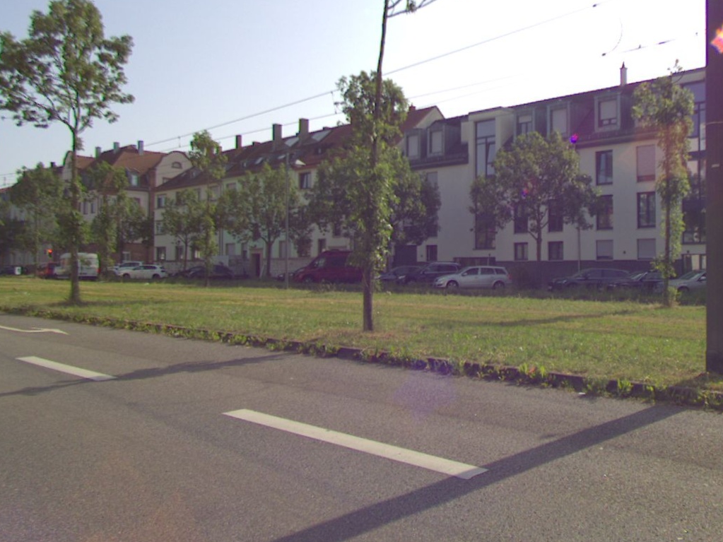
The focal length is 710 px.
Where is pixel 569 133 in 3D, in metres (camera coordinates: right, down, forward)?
(14.00, -8.97, 45.74)

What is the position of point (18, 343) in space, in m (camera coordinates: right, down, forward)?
(-6.34, 1.29, 14.36)

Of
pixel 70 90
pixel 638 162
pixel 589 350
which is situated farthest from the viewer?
pixel 638 162

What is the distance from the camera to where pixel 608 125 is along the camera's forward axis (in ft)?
143

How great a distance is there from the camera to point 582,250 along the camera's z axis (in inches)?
1748

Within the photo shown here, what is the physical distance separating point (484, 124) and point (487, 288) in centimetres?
1709

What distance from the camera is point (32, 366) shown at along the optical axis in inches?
431

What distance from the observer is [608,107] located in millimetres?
43680

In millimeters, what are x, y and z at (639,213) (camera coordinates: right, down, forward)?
(17217, -3394, 41590)

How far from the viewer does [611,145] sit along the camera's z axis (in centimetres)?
4251

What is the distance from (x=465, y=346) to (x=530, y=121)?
4094 centimetres

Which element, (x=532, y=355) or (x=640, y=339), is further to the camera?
(x=640, y=339)

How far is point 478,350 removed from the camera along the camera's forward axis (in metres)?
9.77

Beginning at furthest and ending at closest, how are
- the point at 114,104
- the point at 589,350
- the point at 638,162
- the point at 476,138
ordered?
the point at 476,138
the point at 638,162
the point at 114,104
the point at 589,350

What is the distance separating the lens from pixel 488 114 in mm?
50469

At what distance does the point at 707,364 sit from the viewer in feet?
27.1

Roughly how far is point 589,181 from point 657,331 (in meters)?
25.3

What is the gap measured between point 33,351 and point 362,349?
5945 millimetres

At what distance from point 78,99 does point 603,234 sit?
31948 mm

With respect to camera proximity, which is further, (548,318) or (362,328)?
(548,318)

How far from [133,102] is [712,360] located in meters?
17.7

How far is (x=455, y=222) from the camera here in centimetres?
5287

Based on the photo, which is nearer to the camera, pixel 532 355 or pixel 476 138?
pixel 532 355
